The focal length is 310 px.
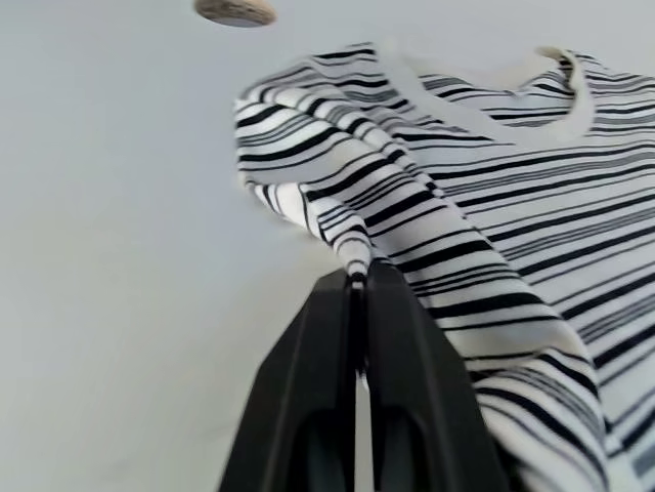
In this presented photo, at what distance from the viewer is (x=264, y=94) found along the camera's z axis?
0.525ft

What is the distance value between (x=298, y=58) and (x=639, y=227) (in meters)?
0.216

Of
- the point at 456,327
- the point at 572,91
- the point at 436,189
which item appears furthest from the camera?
the point at 572,91

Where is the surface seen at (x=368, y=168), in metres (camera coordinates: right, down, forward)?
(0.014, -0.043, 0.143)

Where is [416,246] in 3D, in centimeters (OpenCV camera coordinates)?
(3.0, -0.6, 12.3)

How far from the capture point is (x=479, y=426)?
0.165 feet

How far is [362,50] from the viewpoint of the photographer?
0.193 meters

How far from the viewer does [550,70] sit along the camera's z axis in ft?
0.709

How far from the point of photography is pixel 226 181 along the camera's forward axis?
5.58 inches

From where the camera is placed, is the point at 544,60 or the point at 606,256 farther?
the point at 544,60

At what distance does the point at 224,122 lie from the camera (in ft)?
0.522

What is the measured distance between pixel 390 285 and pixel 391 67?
0.559 feet

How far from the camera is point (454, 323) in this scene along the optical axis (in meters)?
0.106

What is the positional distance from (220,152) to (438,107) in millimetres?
126

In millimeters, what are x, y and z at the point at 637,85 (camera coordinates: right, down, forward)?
(230, -137, 233)

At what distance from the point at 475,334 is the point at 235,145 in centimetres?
13.4

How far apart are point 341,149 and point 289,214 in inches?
1.80

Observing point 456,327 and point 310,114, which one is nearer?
point 456,327

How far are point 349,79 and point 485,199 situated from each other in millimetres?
102

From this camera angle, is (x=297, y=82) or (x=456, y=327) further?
(x=297, y=82)

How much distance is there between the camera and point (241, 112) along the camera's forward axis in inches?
6.24

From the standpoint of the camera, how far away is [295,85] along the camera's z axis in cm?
16.6

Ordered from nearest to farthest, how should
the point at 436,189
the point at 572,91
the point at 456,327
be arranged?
the point at 456,327
the point at 436,189
the point at 572,91
